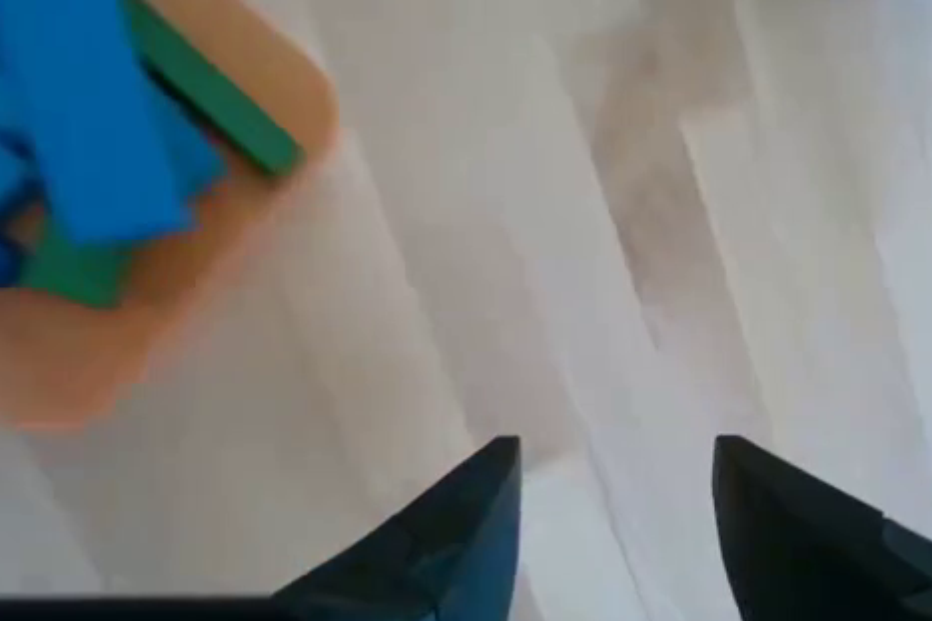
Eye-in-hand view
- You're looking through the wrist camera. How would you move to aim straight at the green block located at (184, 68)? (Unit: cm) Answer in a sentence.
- The horizontal and vertical correction to target the green block located at (184, 68) is 14.5 centimetres to the left and 7.3 centimetres up.
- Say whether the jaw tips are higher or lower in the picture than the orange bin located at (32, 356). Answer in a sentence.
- The jaw tips are lower in the picture.
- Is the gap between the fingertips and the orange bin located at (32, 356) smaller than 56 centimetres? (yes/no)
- yes
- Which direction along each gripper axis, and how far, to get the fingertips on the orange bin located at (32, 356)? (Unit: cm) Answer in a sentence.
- In the tool frame, the offset from the fingertips to the orange bin located at (32, 356) is 19.8 centimetres to the left, 2.2 centimetres down and 11.5 centimetres forward.
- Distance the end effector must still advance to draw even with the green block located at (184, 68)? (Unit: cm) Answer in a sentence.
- Along the gripper's pointing direction, the green block located at (184, 68) lies ahead of the fingertips by 15.1 centimetres.
